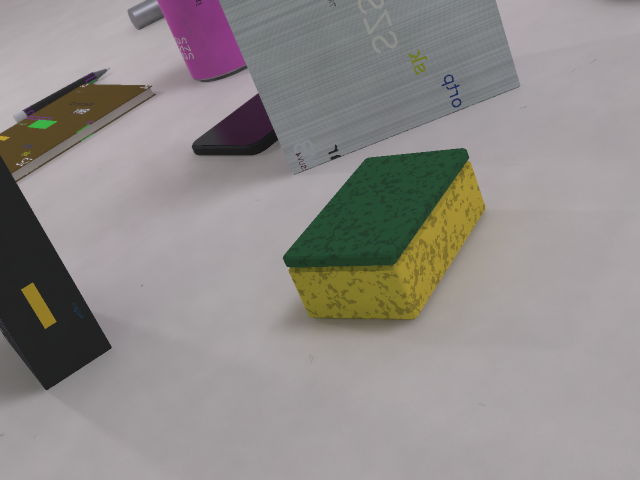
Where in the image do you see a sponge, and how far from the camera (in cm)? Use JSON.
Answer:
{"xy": [387, 236], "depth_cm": 40.7}

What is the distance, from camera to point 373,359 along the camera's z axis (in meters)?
0.40

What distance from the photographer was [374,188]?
452 mm

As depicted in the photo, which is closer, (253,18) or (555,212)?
(555,212)

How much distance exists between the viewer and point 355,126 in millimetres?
583

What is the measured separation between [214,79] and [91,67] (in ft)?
0.94

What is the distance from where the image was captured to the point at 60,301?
1.536 feet

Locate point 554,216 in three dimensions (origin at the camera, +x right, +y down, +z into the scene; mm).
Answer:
(108, -11, 441)

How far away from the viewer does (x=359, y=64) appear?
566mm

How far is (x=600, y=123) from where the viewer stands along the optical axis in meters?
0.50

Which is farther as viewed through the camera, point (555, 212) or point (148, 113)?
point (148, 113)

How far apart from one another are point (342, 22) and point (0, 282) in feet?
0.80

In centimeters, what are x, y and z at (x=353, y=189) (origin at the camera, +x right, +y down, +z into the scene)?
(1.6, -2.4, 45.9)

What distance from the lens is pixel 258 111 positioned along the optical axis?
69.8 cm

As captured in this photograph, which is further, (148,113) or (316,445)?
(148,113)

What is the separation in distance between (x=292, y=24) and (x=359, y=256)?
0.20 metres

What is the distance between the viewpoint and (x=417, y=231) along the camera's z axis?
1.350 feet

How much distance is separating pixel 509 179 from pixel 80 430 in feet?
0.80
